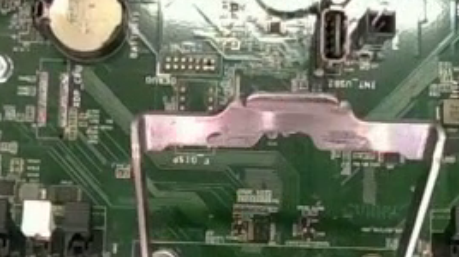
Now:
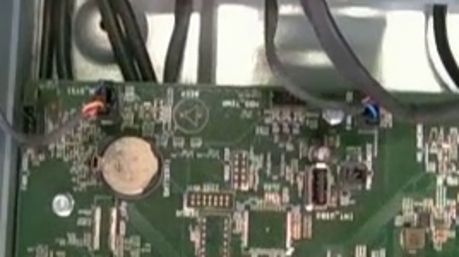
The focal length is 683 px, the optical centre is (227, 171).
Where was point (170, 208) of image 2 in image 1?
[139, 73]
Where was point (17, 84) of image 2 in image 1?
out of view
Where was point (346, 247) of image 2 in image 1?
hidden
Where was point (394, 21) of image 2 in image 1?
out of view
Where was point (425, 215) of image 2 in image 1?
out of view
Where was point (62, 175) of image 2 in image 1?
out of view
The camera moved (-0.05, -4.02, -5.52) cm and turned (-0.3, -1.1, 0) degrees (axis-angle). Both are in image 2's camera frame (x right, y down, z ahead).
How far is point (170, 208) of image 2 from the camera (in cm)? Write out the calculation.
Match in image 1: (139, 73)
Lens distortion: small
Without the rotation = (139, 73) rotated by (0.3, 1.1, 0) degrees = (152, 70)
Shift in y = 70 − 208 = -138 px
Pixels from centre = 70 − 171 = -101 px
Depth = (focal length × move down − pixels from centre × move ahead) ÷ shift = (683 × (-4.02) − (-101) × (-5.52)) ÷ (-138) = (-2745.66 − 557.52) ÷ (-138) = -3303.18 ÷ (-138) = 23.9 cm
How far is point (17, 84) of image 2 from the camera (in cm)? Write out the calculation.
Match in image 1: out of view, so can't triangulate
Depth ≈ 23.9 cm
